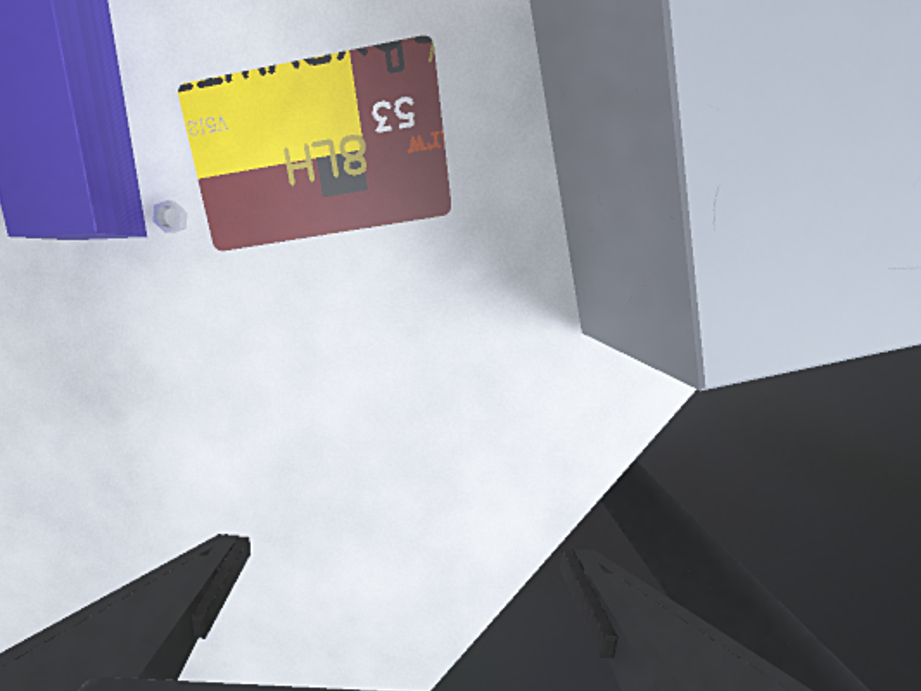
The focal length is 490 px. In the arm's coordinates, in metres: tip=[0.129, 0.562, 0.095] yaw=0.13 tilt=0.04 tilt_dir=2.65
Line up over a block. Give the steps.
Block: pixel (52, 111)
Spot straight below the gripper: (417, 410)
Gap right in the picture ≈ -0.110 m
Gap up in the picture ≈ 0.094 m
Picture right, in the arm's axes = (cos(yaw), sin(yaw)) = (cos(0.13), sin(0.13)) = (0.992, 0.130)
Picture up, in the arm's axes = (-sin(yaw), cos(yaw)) = (-0.130, 0.992)
Move = gap right * picture right + gap up * picture up = -0.110 * (0.992, 0.130) + 0.094 * (-0.130, 0.992) = (-0.121, 0.079) m
Goal = tip + move = (0.129, 0.562) + (-0.121, 0.079) = (0.008, 0.641) m
Length of the move = sqrt((-0.121)^2 + 0.079^2) = 0.145 m
Lined up to begin with (within 0.02 m)? 0.145 >= 0.02, so no
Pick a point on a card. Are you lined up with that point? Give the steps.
Card: pixel (320, 144)
Spot straight below the gripper: (417, 410)
Gap right in the picture ≈ -0.037 m
Gap up in the picture ≈ 0.093 m
Picture right, in the arm's axes = (cos(yaw), sin(yaw)) = (cos(0.13), sin(0.13)) = (0.992, 0.130)
Picture up, in the arm's axes = (-sin(yaw), cos(yaw)) = (-0.130, 0.992)
Move = gap right * picture right + gap up * picture up = -0.037 * (0.992, 0.130) + 0.093 * (-0.130, 0.992) = (-0.049, 0.087) m
Goal = tip + move = (0.129, 0.562) + (-0.049, 0.087) = (0.080, 0.649) m
Length of the move = sqrt((-0.049)^2 + 0.087^2) = 0.100 m
Lined up (within 0.02 m)? 0.100 >= 0.02, so no
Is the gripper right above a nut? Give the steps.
Nut: pixel (161, 220)
Spot straight below the gripper: (417, 410)
Gap right in the picture ≈ -0.094 m
Gap up in the picture ≈ 0.067 m
Picture right, in the arm's axes = (cos(yaw), sin(yaw)) = (cos(0.13), sin(0.13)) = (0.992, 0.130)
Picture up, in the arm's axes = (-sin(yaw), cos(yaw)) = (-0.130, 0.992)
Move = gap right * picture right + gap up * picture up = -0.094 * (0.992, 0.130) + 0.067 * (-0.130, 0.992) = (-0.102, 0.054) m
Goal = tip + move = (0.129, 0.562) + (-0.102, 0.054) = (0.027, 0.616) m
Length of the move = sqrt((-0.102)^2 + 0.054^2) = 0.115 m
Lined up (within 0.02 m)? 0.115 >= 0.02, so no
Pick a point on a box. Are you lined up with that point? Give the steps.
Box: pixel (752, 171)
Spot straight below the gripper: (417, 410)
Gap right in the picture ≈ 0.058 m
Gap up in the picture ≈ 0.072 m
Picture right, in the arm's axes = (cos(yaw), sin(yaw)) = (cos(0.13), sin(0.13)) = (0.992, 0.130)
Picture up, in the arm's axes = (-sin(yaw), cos(yaw)) = (-0.130, 0.992)
Move = gap right * picture right + gap up * picture up = 0.058 * (0.992, 0.130) + 0.072 * (-0.130, 0.992) = (0.048, 0.079) m
Goal = tip + move = (0.129, 0.562) + (0.048, 0.079) = (0.177, 0.641) m
Length of the move = sqrt(0.048^2 + 0.079^2) = 0.092 m
Lined up (within 0.02 m)? 0.092 >= 0.02, so no
